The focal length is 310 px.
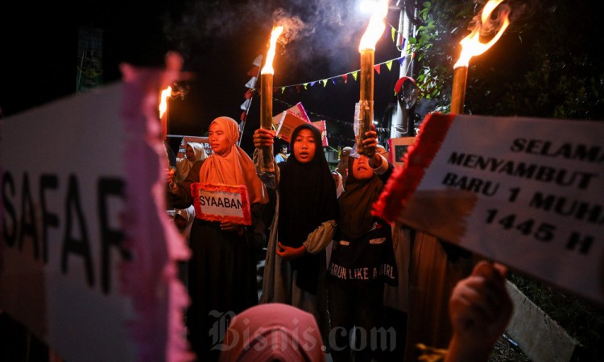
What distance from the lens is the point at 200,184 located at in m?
3.35

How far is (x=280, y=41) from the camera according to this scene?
4164mm

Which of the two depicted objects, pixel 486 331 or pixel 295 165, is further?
pixel 295 165

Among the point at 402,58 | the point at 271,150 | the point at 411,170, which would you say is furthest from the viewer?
the point at 402,58

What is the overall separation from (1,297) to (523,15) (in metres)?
5.08

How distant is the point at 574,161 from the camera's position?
3.31 feet

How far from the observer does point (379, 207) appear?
4.39ft

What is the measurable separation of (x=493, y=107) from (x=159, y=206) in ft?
14.6

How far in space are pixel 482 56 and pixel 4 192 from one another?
4.72 m

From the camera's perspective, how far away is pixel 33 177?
1.19m

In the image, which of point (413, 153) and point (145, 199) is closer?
point (145, 199)

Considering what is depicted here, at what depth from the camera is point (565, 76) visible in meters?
3.38

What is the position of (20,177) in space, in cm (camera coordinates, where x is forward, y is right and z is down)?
(126, -113, -1)

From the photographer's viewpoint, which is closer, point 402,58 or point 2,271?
point 2,271

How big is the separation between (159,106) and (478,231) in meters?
3.00

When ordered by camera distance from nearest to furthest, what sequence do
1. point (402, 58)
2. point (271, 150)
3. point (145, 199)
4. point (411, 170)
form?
point (145, 199)
point (411, 170)
point (271, 150)
point (402, 58)

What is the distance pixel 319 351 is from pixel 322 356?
83mm

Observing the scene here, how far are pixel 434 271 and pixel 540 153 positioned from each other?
2011 millimetres

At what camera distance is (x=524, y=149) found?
3.69 feet

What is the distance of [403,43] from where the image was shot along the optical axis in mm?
8906

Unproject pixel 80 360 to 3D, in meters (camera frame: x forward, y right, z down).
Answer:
(0.98, -0.69, 0.56)

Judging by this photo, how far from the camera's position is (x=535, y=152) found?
43.2 inches

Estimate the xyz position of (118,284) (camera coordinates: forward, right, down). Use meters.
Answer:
(0.86, -0.50, 0.29)
